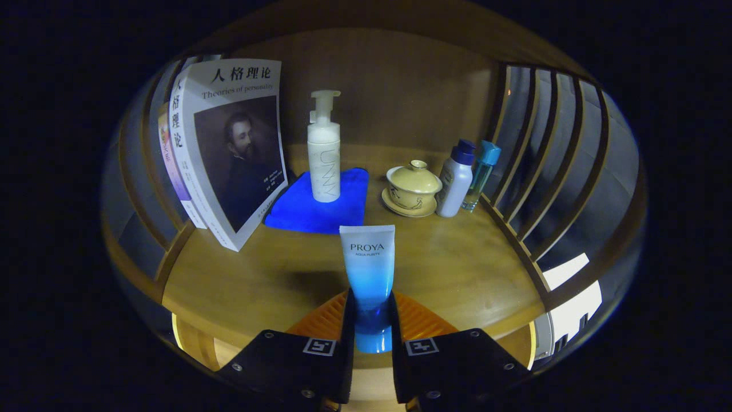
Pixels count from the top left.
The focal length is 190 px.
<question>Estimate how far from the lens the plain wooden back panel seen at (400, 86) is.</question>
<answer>That's 23.9 centimeters.</answer>
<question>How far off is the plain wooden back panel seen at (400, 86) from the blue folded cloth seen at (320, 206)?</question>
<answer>roughly 26.1 centimeters</answer>
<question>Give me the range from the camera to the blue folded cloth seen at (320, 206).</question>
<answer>About 25.2 centimeters.</answer>
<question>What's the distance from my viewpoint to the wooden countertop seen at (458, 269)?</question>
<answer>The depth is 20.7 centimeters.</answer>
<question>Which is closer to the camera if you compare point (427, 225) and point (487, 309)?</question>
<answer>The closer one is point (487, 309).</answer>
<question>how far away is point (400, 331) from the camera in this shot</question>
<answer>Point (400, 331) sits about 7.7 centimeters away.</answer>
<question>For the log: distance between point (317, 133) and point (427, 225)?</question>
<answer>Around 20.9 centimeters, point to point.</answer>
